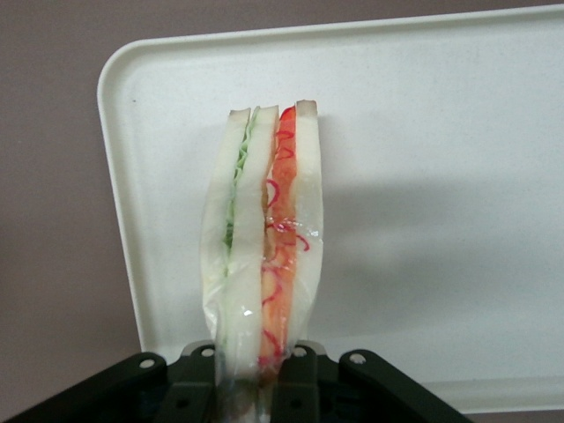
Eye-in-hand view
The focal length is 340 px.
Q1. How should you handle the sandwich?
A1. Grip it gently so that you don't squash the soft bread or push out the filling.

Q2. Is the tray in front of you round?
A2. No, the tray has straight sides with rounded corners.

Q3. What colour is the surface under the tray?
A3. The surface under the tray is a greyish brown.

Q4. How far does the camera sit from the sandwich @ <264, 239>? Tell me briefly.
A4. Maybe 0.121m.

